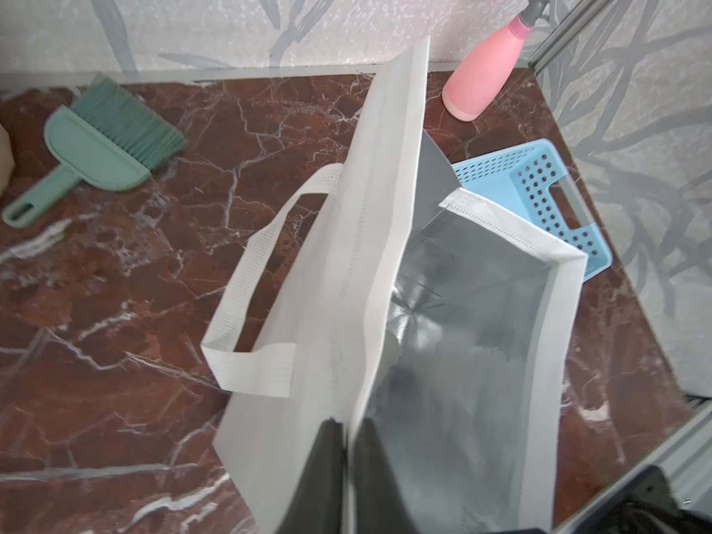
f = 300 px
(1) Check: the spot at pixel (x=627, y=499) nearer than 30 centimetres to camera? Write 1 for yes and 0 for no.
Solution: 0
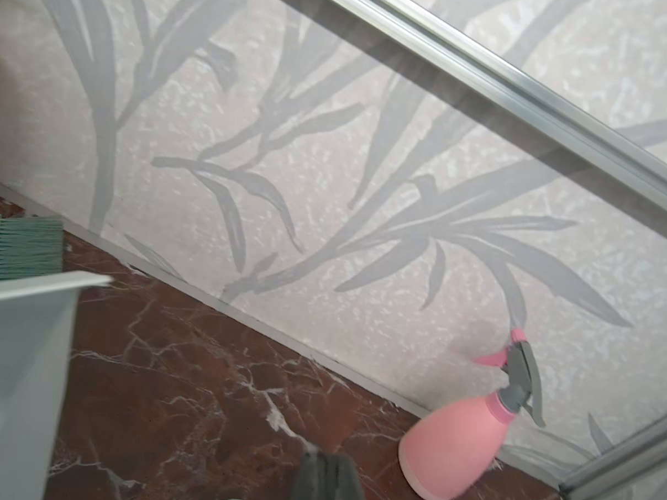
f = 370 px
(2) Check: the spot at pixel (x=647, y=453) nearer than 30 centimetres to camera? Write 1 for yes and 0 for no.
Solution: 0
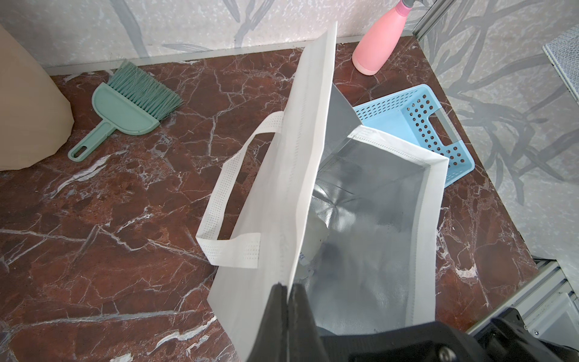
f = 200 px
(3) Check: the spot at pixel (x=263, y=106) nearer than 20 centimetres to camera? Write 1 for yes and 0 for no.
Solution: 0
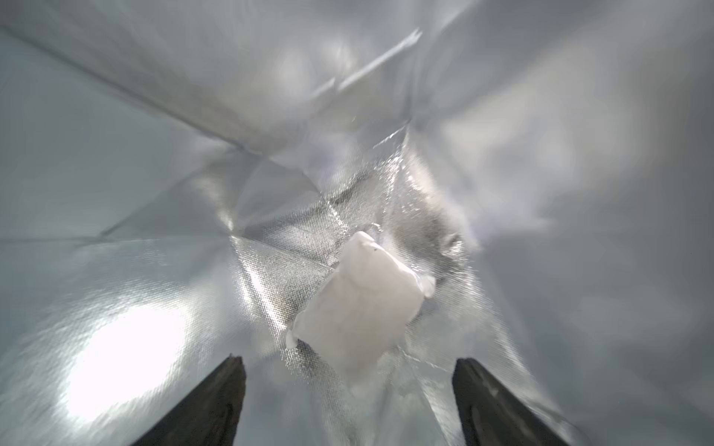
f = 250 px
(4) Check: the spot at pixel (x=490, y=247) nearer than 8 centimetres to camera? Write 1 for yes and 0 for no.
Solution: 0
